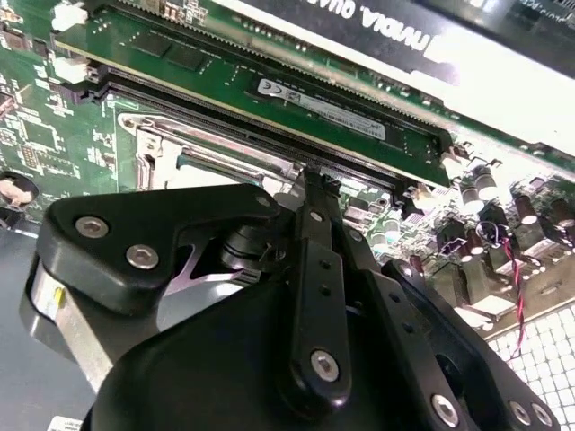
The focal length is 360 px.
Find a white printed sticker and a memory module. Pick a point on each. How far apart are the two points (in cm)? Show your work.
White printed sticker: at (323, 103), depth ≈ 12.7 cm
Memory module: at (225, 72), depth ≈ 12.0 cm
Offset in the image plane ≈ 3.5 cm
Depth offset = 12.7 - 12.0 = 0.7 cm
Total distance = sqrt(offset in the image plane^2 + depth offset^2) = sqrt(3.5^2 + 0.7^2) = 3.6 cm
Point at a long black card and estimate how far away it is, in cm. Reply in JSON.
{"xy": [503, 22], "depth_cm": 5.7}
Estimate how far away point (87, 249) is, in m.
0.07
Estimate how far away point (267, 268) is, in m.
0.11
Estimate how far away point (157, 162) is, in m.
0.17
